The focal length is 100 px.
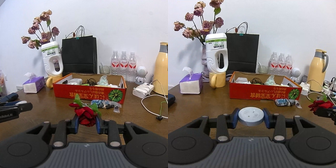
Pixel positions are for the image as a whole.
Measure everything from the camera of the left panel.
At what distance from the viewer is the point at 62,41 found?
2.270ft

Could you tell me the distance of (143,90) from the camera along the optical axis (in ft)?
1.394

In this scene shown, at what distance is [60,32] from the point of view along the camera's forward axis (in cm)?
77.6

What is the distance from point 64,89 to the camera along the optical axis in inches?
17.09

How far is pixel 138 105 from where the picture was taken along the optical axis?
1.179ft

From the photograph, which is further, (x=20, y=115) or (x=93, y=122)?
(x=20, y=115)

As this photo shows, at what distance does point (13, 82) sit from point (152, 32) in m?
1.892

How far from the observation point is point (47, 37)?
617 millimetres

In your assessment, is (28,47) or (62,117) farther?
(28,47)

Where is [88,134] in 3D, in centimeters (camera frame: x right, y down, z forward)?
(1.1, 13.7, 23.6)

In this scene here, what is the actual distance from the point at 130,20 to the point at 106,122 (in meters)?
0.776

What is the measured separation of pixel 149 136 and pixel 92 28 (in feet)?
2.602

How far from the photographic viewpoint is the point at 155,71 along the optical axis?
18.95 inches

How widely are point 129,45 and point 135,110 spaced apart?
1.693 ft

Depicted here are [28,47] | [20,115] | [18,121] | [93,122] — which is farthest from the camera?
[28,47]

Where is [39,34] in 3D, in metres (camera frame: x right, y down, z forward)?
(-0.467, -0.525, 0.837)

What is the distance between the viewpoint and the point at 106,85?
0.517 meters

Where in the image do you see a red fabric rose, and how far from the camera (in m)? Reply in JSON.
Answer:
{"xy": [85, 115], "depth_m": 0.122}
